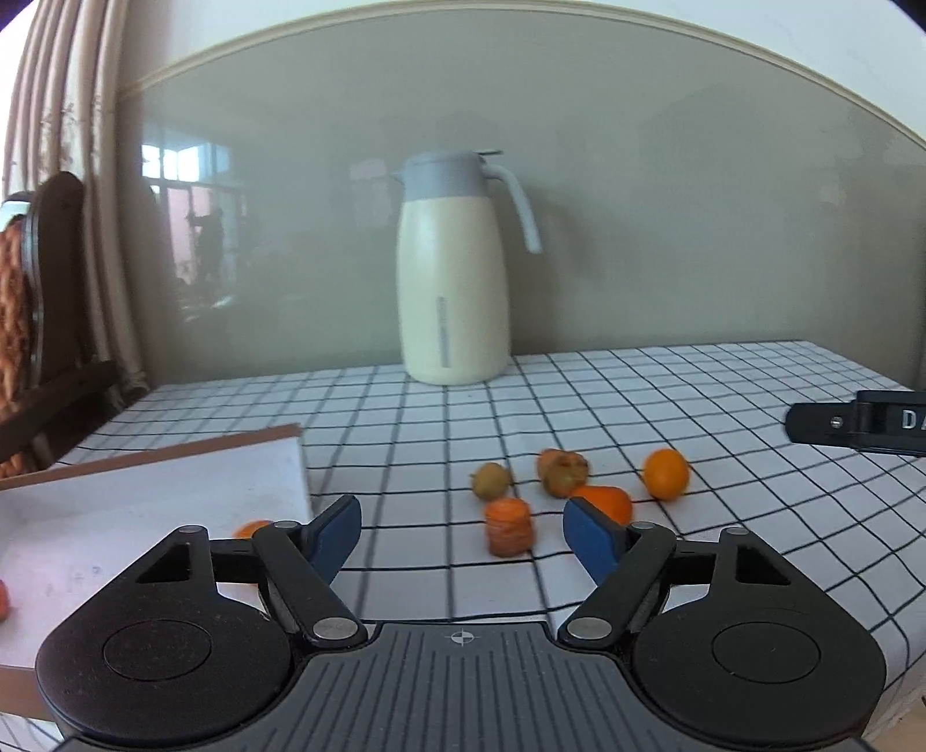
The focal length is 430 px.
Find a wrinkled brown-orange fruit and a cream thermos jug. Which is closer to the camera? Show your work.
Wrinkled brown-orange fruit: pixel (560, 472), depth ≈ 27.5 cm
Cream thermos jug: pixel (455, 278), depth ≈ 46.3 cm
Depths: 27.5 < 46.3
Answer: wrinkled brown-orange fruit
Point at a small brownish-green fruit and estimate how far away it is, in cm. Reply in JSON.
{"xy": [491, 480], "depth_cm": 28.1}
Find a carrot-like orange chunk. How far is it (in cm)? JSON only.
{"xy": [510, 525], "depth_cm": 23.3}
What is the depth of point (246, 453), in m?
0.298
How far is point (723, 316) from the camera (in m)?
0.625
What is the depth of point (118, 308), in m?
0.544
